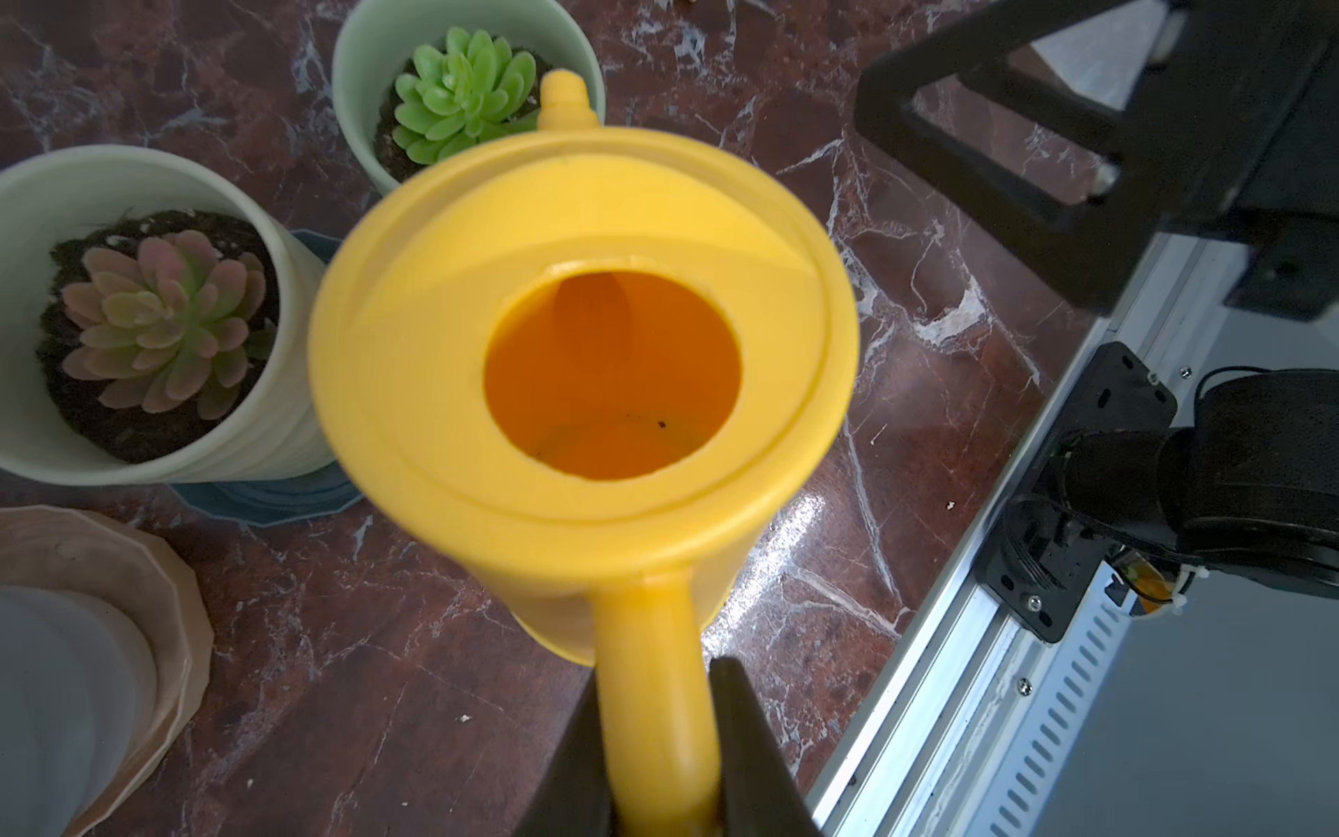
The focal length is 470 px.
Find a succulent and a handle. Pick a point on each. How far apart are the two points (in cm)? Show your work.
Succulent: at (467, 91), depth ≈ 18.7 cm
Handle: at (657, 719), depth ≈ 5.5 cm
Gap in the image plane ≈ 17.4 cm
Depth gap = 18.7 - 5.5 = 13.2 cm
Straight-line distance = √(gap in the image plane² + depth gap²) = √(17.4² + 13.2²) = 21.8 cm
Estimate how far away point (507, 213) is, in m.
0.078
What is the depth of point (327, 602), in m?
0.238
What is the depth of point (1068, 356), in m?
0.343
